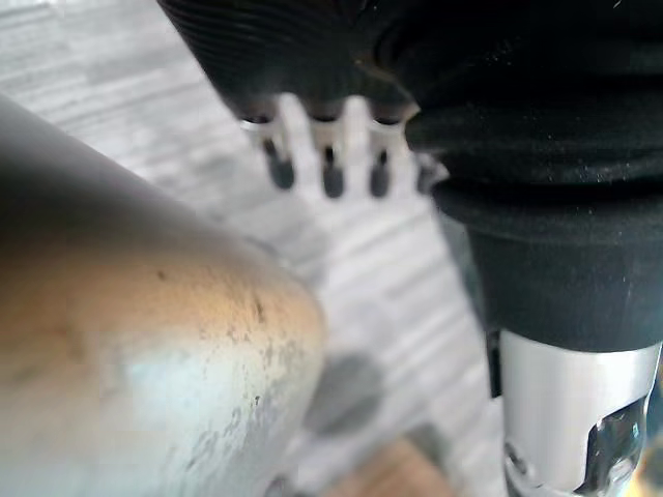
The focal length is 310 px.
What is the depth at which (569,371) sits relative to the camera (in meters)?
0.07

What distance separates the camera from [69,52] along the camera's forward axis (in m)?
0.46

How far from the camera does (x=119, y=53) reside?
47.9cm

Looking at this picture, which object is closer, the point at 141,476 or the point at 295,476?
the point at 141,476

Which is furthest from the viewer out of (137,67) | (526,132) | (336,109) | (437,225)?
(437,225)

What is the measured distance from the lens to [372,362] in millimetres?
622

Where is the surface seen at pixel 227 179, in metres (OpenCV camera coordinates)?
(-0.193, -0.133, 0.528)

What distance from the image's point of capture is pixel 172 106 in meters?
0.50

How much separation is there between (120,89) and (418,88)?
588mm

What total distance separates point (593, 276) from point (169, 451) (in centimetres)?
9.4

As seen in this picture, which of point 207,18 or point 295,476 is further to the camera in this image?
point 295,476

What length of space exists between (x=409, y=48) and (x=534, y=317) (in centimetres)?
6.5

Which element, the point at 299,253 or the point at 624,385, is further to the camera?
the point at 299,253

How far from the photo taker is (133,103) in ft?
1.59

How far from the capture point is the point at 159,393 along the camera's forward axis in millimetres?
65

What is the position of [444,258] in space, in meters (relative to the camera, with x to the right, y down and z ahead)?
(0.228, 0.001, 0.689)

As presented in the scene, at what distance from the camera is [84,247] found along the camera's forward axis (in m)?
0.07

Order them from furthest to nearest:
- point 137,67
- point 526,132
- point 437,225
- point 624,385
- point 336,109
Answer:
point 437,225, point 137,67, point 336,109, point 624,385, point 526,132

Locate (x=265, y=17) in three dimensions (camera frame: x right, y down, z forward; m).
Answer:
(-0.017, -0.053, 0.068)

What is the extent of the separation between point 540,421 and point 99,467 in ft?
0.35

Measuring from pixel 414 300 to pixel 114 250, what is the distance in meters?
0.62

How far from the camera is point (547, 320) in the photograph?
72 mm
